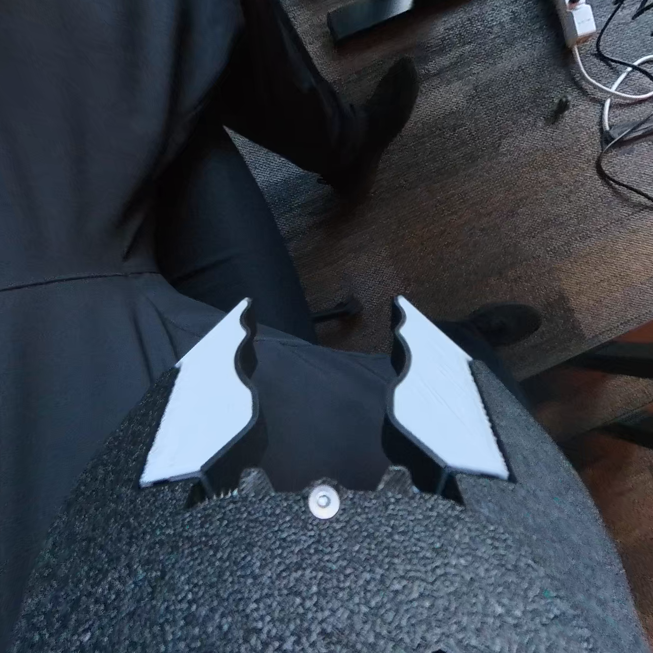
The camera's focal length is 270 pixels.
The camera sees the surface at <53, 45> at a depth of 14.9 cm.
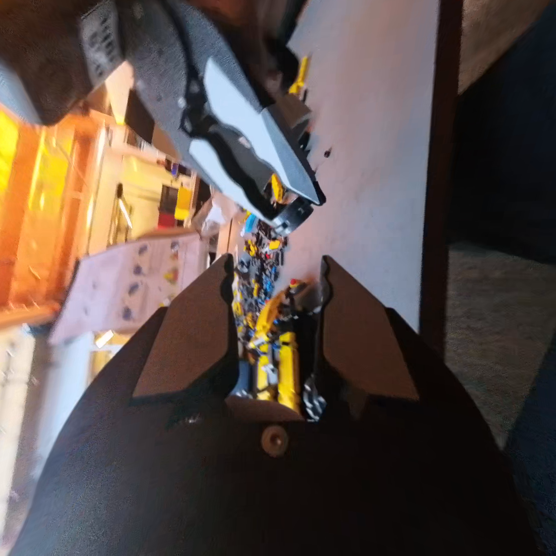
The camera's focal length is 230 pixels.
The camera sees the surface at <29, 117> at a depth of 11.6 cm.
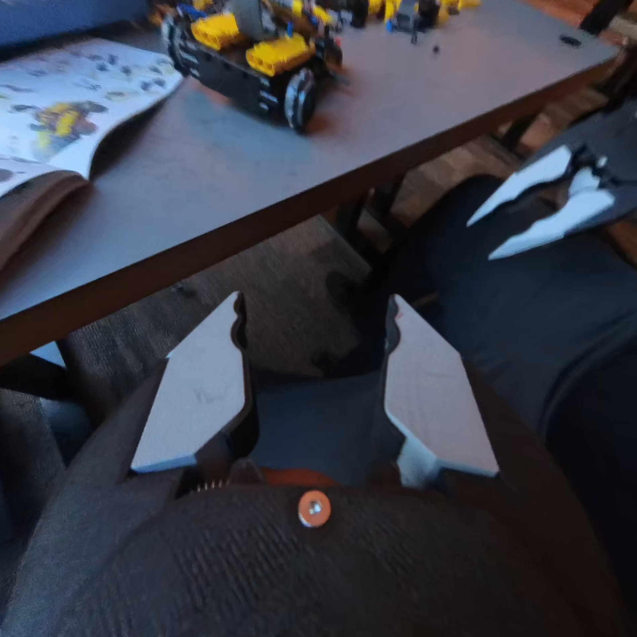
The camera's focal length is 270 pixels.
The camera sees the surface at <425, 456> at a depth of 6.3 cm.
